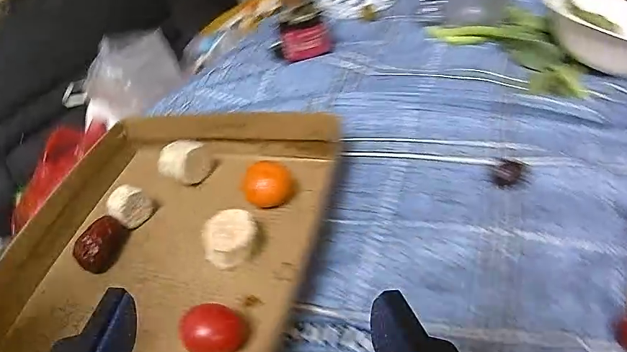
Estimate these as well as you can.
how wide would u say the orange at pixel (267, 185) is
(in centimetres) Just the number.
3.5
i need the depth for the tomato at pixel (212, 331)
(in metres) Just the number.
0.216
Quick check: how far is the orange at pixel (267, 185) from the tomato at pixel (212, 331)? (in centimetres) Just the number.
11.1
